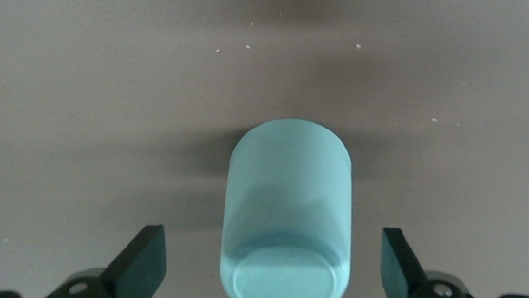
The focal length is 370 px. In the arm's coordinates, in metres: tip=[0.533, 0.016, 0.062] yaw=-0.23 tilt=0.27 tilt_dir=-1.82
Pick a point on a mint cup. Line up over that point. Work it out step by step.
Mint cup: pixel (288, 196)
Going straight down, the gripper lands at: (276, 236)
Gap right in the image ≈ 0.005 m
Gap up in the image ≈ 0.014 m
Image right, in the arm's axes = (cos(yaw), sin(yaw)) = (cos(-0.23), sin(-0.23)) = (0.974, -0.228)
Image up, in the arm's axes = (-sin(yaw), cos(yaw)) = (0.228, 0.974)
Move = gap right * image right + gap up * image up = 0.005 * (0.974, -0.228) + 0.014 * (0.228, 0.974) = (0.008, 0.012) m
Target = tip + move = (0.533, 0.016) + (0.008, 0.012) = (0.541, 0.028) m
Distance to move = sqrt(0.008^2 + 0.012^2) = 0.014 m
Already lined up (within 0.02 m)? 0.014 < 0.02, so yes
